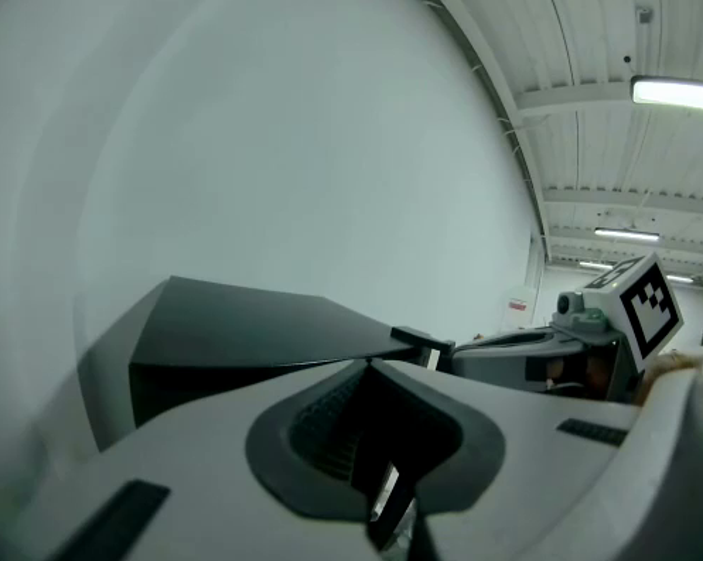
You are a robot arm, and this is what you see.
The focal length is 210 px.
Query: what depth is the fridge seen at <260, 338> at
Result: Roughly 22 cm.
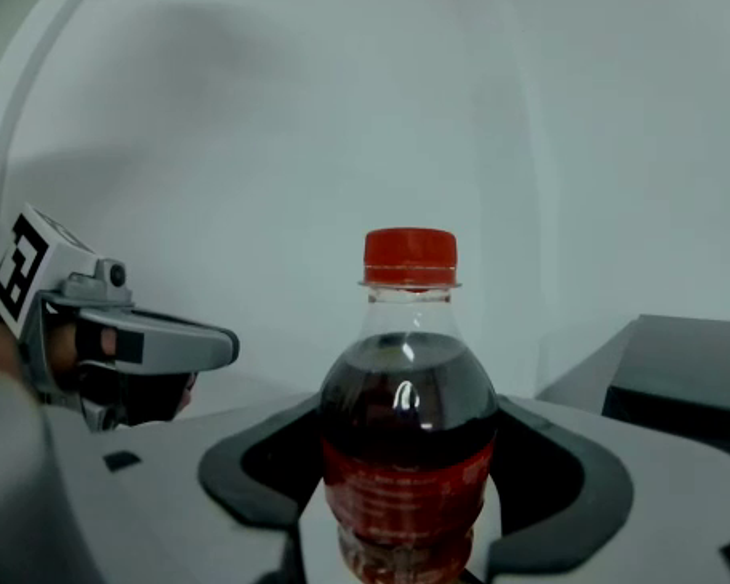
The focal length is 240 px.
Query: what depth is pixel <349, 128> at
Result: Roughly 37 cm.
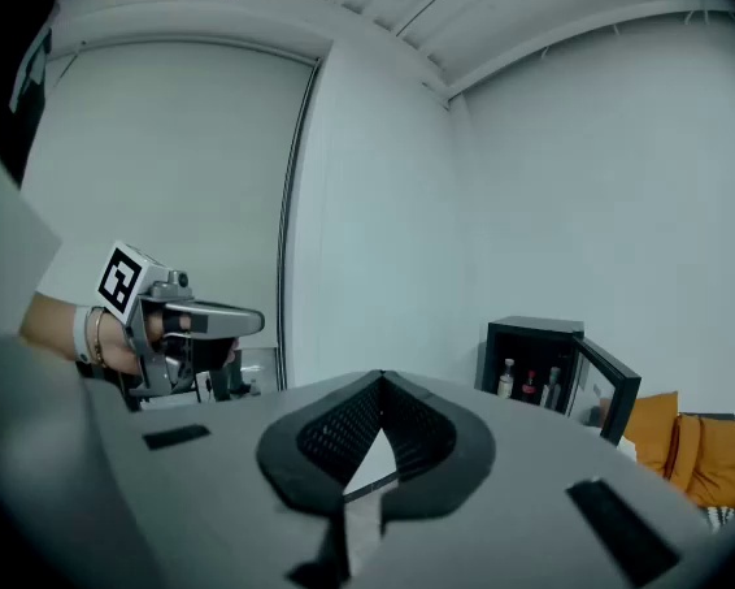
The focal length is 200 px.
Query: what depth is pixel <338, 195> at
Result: Roughly 75 cm.
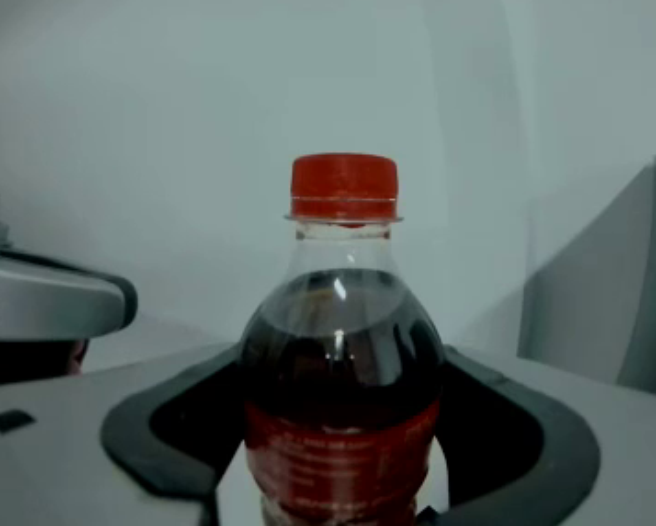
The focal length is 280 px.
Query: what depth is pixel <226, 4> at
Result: Roughly 22 cm.
